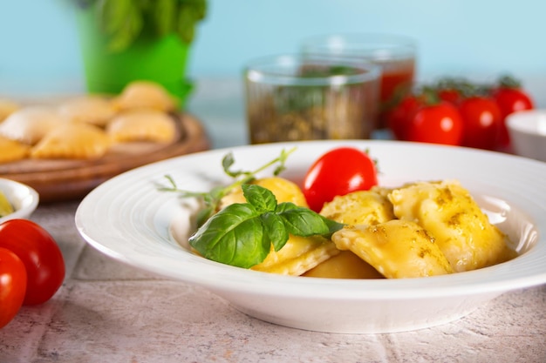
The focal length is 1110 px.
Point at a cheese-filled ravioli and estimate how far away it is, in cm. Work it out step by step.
Position in the image: (453, 223)
Endpoints: (403, 187), (505, 260)
Span in pixels = sqrt((505 - 403)^2 + (260 - 187)^2) = 125 px
Real span: about 5.5 cm
Depth = focal length * real span / span in pixels = 1110 * 5.5 / 125 = 48.8 cm
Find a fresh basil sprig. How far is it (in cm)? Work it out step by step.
Position in the image: (255, 229)
Endpoints: (189, 243), (341, 224)
Span in pixels = sqrt((341 - 189)^2 + (243 - 224)^2) = 153 px
Real span: about 6.4 cm
Depth = focal length * real span / span in pixels = 1110 * 6.4 / 153 = 46.4 cm
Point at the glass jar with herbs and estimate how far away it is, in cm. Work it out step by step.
Position in the image: (310, 98)
Endpoints: (246, 98), (377, 97)
Span in pixels = sqrt((377 - 246)^2 + (98 - 97)^2) = 131 px
Real span: about 8.3 cm
Depth = focal length * real span / span in pixels = 1110 * 8.3 / 131 = 70.3 cm
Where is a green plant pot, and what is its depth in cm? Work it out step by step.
Position in the image: (132, 60)
Endpoints: (81, 47), (191, 83)
Span in pixels = sqrt((191 - 81)^2 + (83 - 47)^2) = 116 px
Real span: about 9.2 cm
Depth = focal length * real span / span in pixels = 1110 * 9.2 / 116 = 88.0 cm
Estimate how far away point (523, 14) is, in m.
1.136
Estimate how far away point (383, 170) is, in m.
0.595
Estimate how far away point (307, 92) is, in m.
0.691
